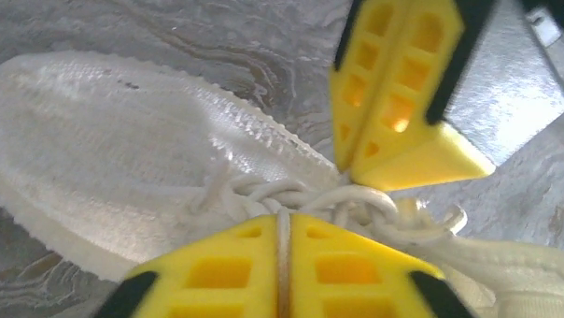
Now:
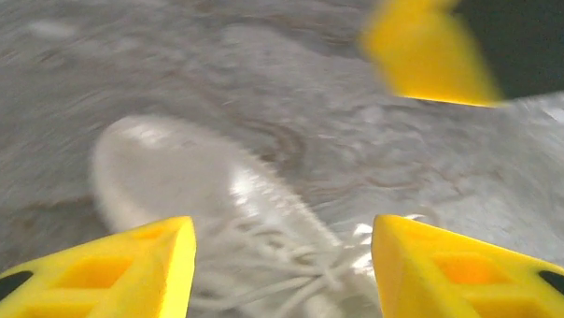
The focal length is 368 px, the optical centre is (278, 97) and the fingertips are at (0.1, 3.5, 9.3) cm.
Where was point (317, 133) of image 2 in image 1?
[297, 55]
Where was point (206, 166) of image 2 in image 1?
[166, 114]
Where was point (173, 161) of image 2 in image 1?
[113, 114]
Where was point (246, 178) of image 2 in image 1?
[228, 122]
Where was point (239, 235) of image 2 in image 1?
[242, 203]
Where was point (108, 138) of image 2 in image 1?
out of view
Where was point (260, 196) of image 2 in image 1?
[255, 143]
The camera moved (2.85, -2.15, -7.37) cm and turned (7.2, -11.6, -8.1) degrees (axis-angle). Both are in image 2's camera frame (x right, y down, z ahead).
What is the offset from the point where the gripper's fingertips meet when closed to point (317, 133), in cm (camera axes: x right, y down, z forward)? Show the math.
Same point in image 1: (297, 55)
Lens distortion: small
Without the rotation = (297, 55) rotated by (-7.2, 11.6, 8.1) degrees = (376, 109)
Parallax in x = 376 - 317 = 59 px
Pixels from centre = 376 - 278 = 98 px
Depth = (focal length · move right - pixels from centre · move ahead) / parallax = (368 · 2.85 - 98 · (-7.37)) / 59 = (1048.8 - (-722.26)) / 59 = 1771.06 / 59 = 30.0 cm
Right of the camera = (x - centre x) · depth / focal length = (317 - 278) · 30.0 / 368 = 3.2 cm
Down from the camera = (y - centre y) · depth / focal length = (133 - 97) · 30.0 / 368 = 2.9 cm
Offset = (right, down, depth) - fingertips = (3.2, 2.9, 30.0) - (0.1, 3.5, 9.3) = (3.1, -0.6, 20.7) cm
Between the fingers? no
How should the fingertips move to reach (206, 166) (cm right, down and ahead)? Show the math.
Same point in image 1: (166, 114)
Lens distortion: small
Without the rotation = (166, 114) rotated by (-7.2, 11.6, 8.1) degrees = (238, 149)
Parallax in x = 238 - 206 = 32 px
Pixels from centre = 238 - 278 = -40 px
Depth = (focal length · move right - pixels from centre · move ahead) / parallax = (368 · 2.85 - (-40) · (-7.37)) / 32 = (1048.8 - 294.8) / 32 = 754 / 32 = 23.6 cm
Right of the camera = (x - centre x) · depth / focal length = (206 - 278) · 23.6 / 368 = -4.6 cm
Down from the camera = (y - centre y) · depth / focal length = (166 - 97) · 23.6 / 368 = 4.4 cm
Offset = (right, down, depth) - fingertips = (-4.6, 4.4, 23.6) - (0.1, 3.5, 9.3) = (-4.7, 0.9, 14.3) cm
Between the fingers? no
